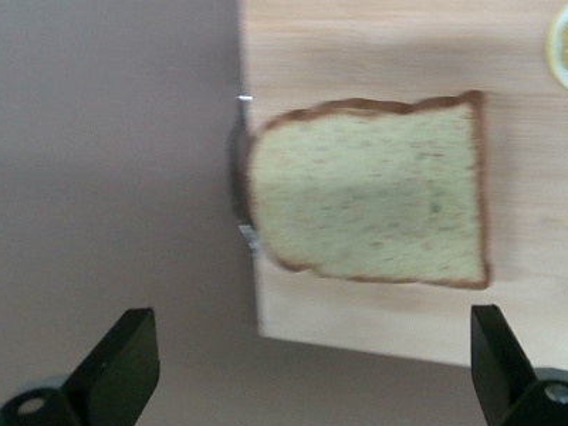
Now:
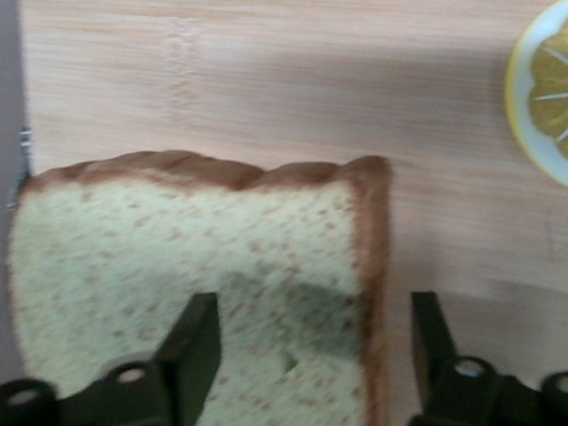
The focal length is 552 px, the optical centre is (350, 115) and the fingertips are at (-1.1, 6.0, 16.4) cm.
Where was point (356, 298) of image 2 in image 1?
[474, 165]
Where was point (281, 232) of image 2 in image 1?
[429, 134]
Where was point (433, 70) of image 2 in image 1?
[506, 41]
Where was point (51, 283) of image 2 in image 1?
[281, 183]
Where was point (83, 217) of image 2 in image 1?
[303, 141]
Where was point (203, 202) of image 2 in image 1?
[382, 123]
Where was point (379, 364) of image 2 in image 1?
[483, 204]
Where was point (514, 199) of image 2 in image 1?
[553, 106]
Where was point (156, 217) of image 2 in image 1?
[352, 135]
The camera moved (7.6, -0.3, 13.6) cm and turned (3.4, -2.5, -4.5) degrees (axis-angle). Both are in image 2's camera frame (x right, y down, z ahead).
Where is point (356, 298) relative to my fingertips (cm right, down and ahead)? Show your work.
Match in image 1: (474, 165)
Lens distortion: small
Corrected for the turn = (474, 165) rotated by (-3.4, 2.5, 4.5) degrees = (495, 210)
Disparity in x = 495 − 356 = 139 px
Pixels from centre = 495 − 350 = 145 px
Depth = (focal length × move right − pixels from centre × move ahead) / disparity = (552 × 7.6 − 145 × 13.6) / 139 = (4195.2 − 1972) / 139 = 2223.2 / 139 = 16.0 cm
Right of the camera = (x − centre x) × depth / focal length = (356 − 350) × 16.0 / 552 = 0.2 cm
Down from the camera = (y − centre y) × depth / focal length = (298 − 115) × 16.0 / 552 = 5.3 cm
Offset = (right, down, depth) − fingertips = (0.2, 5.3, 16.0) − (-1.1, 6.0, 16.4) = (1.3, -0.7, -0.4) cm
If I closed now, would that point be between the fingertips? yes
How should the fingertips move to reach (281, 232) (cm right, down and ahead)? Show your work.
Match in image 1: (429, 134)
Lens distortion: small
Corrected for the turn = (429, 134) rotated by (-3.4, 2.5, 4.5) degrees = (451, 174)
Disparity in x = 451 − 281 = 170 px
Pixels from centre = 451 − 350 = 101 px
Depth = (focal length × move right − pixels from centre × move ahead) / disparity = (552 × 7.6 − 101 × 13.6) / 170 = (4195.2 − 1373.6) / 170 = 2821.6 / 170 = 16.6 cm
Right of the camera = (x − centre x) × depth / focal length = (281 − 350) × 16.6 / 552 = -2.1 cm
Down from the camera = (y − centre y) × depth / focal length = (232 − 115) × 16.6 / 552 = 3.5 cm
Offset = (right, down, depth) − fingertips = (-2.1, 3.5, 16.6) − (-1.1, 6.0, 16.4) = (-1.0, -2.5, 0.2) cm
If I closed now, would that point be between the fingertips? no
